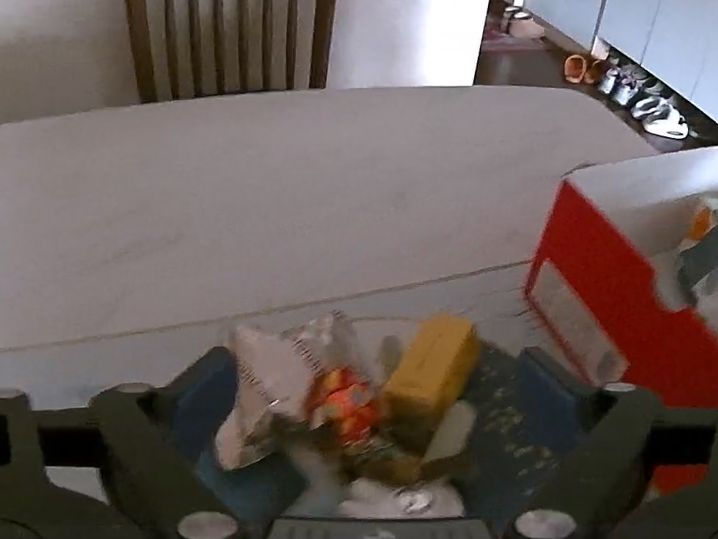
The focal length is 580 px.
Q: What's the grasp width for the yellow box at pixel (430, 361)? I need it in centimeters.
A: Something like 4.1 centimeters.
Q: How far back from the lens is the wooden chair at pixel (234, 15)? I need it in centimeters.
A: That's 113.9 centimeters.
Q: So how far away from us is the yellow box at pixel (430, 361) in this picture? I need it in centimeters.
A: The yellow box at pixel (430, 361) sits about 32.2 centimeters away.
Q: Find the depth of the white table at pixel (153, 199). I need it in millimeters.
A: About 450 millimeters.
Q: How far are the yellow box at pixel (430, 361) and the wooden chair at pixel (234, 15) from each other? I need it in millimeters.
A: Somewhere around 1020 millimeters.
